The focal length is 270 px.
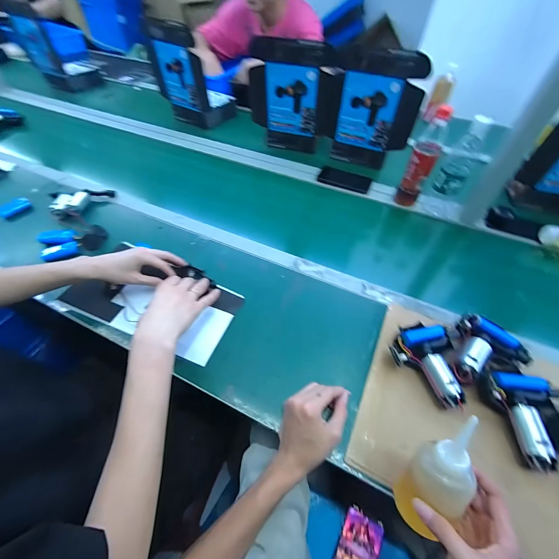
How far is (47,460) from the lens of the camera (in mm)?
340

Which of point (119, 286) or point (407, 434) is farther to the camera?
point (119, 286)

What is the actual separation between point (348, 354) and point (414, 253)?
0.53m

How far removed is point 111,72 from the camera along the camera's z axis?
4.614 ft

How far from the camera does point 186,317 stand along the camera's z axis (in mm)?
409

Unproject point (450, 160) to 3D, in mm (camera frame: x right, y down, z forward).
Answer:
(410, -286, 641)

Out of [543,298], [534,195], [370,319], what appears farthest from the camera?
[543,298]

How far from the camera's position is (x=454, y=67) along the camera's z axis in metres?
0.98

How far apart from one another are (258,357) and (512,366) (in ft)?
1.41

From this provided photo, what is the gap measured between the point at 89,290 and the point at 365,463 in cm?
60.1

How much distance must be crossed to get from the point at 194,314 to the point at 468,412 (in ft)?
1.46

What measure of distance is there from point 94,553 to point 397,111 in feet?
3.34

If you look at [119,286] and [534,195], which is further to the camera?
[534,195]

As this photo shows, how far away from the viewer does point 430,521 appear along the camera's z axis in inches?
10.59

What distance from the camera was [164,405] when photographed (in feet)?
1.11

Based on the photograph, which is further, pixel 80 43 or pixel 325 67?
pixel 80 43

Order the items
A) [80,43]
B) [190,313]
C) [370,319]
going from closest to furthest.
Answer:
[190,313]
[370,319]
[80,43]

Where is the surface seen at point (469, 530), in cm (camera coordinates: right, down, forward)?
(21.1, 27.8, 29.6)

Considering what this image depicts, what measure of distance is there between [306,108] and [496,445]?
3.009ft

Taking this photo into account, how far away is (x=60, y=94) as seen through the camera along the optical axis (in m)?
1.25

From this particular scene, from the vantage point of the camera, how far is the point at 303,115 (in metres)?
0.85

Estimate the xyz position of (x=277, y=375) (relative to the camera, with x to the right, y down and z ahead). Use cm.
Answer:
(-0.5, 18.8, 52.0)

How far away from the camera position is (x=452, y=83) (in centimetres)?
100.7
